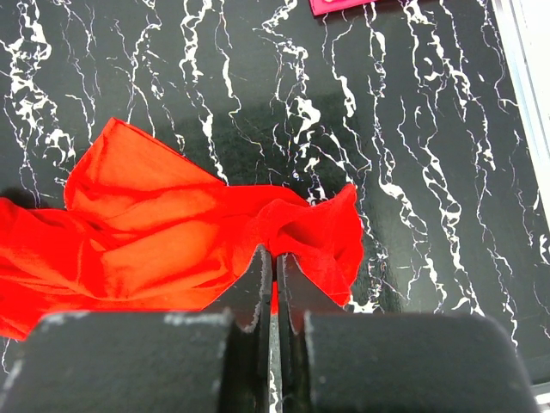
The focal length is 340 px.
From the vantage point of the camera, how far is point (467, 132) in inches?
16.26

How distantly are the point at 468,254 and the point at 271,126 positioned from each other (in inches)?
11.27

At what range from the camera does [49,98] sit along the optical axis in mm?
420

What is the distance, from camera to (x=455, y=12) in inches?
16.57

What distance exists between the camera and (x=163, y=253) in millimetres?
381

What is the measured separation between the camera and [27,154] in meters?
0.42

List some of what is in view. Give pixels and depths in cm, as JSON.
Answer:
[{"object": "red t-shirt", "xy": [163, 224], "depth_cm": 39.2}]

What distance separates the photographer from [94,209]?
0.39m

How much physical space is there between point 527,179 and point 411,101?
0.17m

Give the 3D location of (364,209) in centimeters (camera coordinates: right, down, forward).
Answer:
(10.5, -0.1, 40.9)

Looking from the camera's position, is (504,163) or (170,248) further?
(504,163)

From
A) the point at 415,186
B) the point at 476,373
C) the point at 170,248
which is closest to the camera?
the point at 476,373

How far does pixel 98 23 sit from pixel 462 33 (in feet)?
1.52

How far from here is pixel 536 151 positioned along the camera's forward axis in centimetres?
41.1

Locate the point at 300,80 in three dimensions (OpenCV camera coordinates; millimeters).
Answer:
(27, -161, 418)

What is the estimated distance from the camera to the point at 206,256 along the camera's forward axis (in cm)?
38.0

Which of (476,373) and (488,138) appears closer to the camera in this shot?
(476,373)

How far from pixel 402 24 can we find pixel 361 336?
1.585 feet
